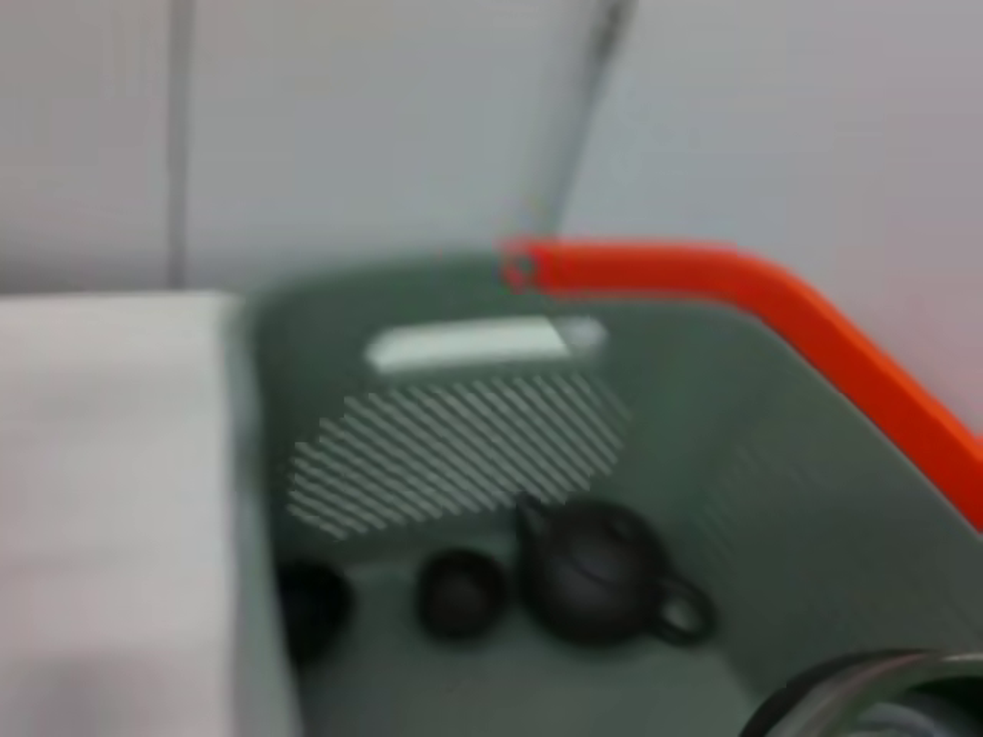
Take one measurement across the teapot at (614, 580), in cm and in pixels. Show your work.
True span ~ 6.6 cm
Endpoints: (614, 644), (616, 506)
Span in pixels = sqrt((616 - 614)**2 + (644 - 506)**2) = 138 px
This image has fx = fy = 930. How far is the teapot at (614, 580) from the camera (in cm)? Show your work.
Distance = focal length * true span / span in pixels = 930 * 6.6 / 138 = 44.5 cm
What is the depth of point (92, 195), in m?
0.587
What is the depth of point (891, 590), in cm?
37.7
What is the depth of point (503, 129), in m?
0.646
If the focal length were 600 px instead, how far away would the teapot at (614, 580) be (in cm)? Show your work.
Distance = focal length * true span / span in pixels = 600 * 6.6 / 138 = 28.7 cm
